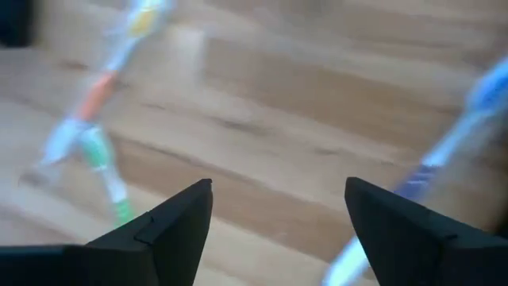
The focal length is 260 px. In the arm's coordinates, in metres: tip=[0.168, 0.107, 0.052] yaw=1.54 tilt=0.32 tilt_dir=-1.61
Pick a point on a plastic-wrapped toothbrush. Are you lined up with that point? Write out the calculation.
Plastic-wrapped toothbrush: at (487, 98)
Spot straight below the gripper: (307, 138)
Gap right in the image ≈ 0.092 m
Gap up in the image ≈ 0.031 m
Image right, in the arm's axes = (cos(yaw), sin(yaw)) = (cos(1.54), sin(1.54)) = (0.031, 1.000)
Image up, in the arm's axes = (-sin(yaw), cos(yaw)) = (-1.000, 0.031)
Move = gap right × image right + gap up × image up = 0.092 × (0.031, 1.000) + 0.031 × (-1.000, 0.031) = (-0.028, 0.093) m
Target = tip + move = (0.168, 0.107) + (-0.028, 0.093) = (0.140, 0.200) m
Distance to move = √((-0.028)² + 0.093²) = 0.097 m
Lined up (within 0.02 m)? 0.097 ≥ 0.02, so no
